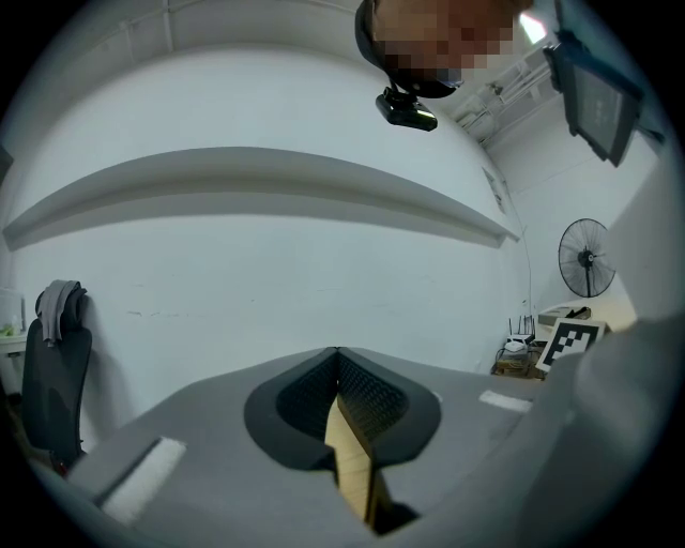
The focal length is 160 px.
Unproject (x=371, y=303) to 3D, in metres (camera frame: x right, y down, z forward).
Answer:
(0.123, 0.125, 0.640)

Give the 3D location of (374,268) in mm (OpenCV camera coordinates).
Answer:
(137, -20, 669)

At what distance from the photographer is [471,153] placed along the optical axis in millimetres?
1217

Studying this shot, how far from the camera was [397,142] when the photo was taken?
0.66 meters

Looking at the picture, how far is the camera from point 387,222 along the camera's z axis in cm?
74.5

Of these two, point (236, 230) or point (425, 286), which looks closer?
point (236, 230)

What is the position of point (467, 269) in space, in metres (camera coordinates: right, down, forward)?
(0.891, -0.025, 0.976)

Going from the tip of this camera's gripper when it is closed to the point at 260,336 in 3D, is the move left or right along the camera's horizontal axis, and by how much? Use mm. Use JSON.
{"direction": "left", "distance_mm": 269}

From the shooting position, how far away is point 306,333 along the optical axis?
1.726 feet

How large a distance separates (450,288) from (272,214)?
1.00m

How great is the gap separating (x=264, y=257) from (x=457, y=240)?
46.62 inches

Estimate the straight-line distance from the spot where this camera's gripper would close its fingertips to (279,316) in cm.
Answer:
45.6

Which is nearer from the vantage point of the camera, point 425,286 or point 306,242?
point 306,242

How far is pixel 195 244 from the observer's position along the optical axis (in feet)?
1.41

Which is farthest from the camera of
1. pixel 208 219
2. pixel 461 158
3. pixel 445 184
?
pixel 461 158

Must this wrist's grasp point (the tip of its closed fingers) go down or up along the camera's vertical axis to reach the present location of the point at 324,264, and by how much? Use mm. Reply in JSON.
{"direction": "up", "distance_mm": 83}

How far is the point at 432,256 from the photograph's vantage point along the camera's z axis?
2.741 feet

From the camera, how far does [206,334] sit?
0.40 metres

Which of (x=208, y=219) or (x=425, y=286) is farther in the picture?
(x=425, y=286)

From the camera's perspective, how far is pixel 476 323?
95.1cm

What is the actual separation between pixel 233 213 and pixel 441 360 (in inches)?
47.57

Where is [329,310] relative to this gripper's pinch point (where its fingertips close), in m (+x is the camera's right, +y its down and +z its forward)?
(-0.053, 0.084, 0.459)

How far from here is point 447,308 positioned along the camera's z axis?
2.707 feet

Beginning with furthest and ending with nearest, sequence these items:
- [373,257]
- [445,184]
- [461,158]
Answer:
[461,158], [445,184], [373,257]

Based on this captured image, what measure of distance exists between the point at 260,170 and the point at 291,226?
261 mm

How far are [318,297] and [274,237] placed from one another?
0.26 m

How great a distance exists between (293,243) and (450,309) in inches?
35.88
